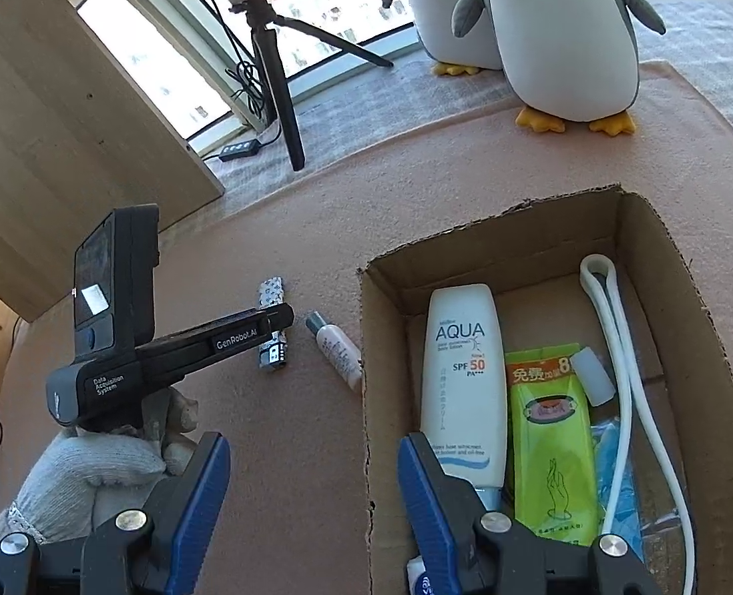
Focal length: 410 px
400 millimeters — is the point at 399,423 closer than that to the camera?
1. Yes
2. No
1
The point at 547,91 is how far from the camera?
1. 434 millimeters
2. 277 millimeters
2
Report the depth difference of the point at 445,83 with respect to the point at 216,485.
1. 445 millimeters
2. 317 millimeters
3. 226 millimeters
2
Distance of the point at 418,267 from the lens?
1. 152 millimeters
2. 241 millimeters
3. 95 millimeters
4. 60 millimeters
2
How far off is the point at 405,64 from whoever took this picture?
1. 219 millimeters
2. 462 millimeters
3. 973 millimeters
2
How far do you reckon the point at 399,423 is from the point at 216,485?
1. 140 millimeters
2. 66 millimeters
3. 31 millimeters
1
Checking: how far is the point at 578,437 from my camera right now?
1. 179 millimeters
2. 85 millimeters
1
